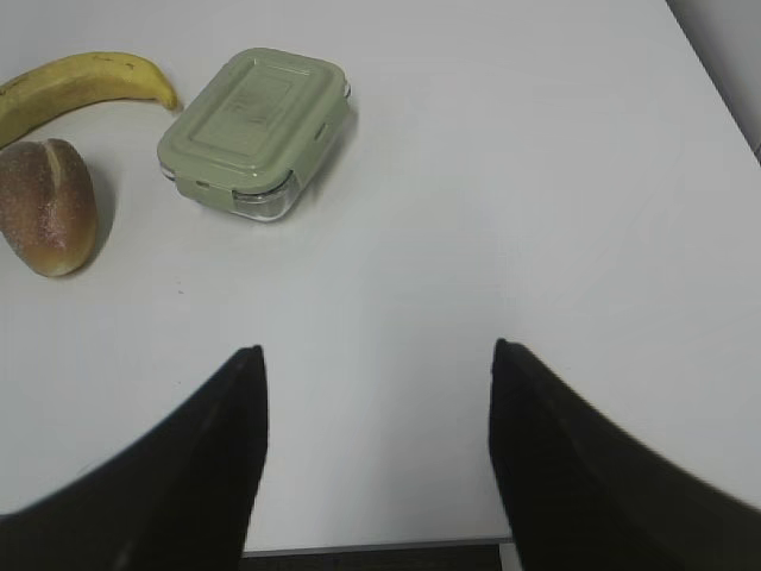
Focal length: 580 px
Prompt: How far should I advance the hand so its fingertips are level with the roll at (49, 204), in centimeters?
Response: 27.8 centimeters

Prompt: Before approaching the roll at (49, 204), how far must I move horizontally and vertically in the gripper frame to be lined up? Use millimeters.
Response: 213 millimeters to the left; 53 millimeters down

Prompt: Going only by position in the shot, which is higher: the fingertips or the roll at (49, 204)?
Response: the roll at (49, 204)

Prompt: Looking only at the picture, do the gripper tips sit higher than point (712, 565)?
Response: yes

